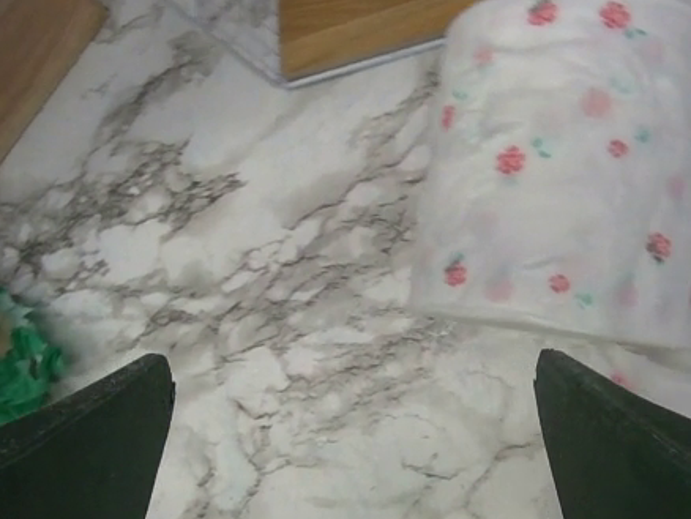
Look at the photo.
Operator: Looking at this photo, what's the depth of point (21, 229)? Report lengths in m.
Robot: 0.481
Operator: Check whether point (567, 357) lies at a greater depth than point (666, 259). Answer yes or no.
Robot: No.
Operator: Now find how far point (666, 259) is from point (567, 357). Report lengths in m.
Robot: 0.087
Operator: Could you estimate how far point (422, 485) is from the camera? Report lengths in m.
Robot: 0.312
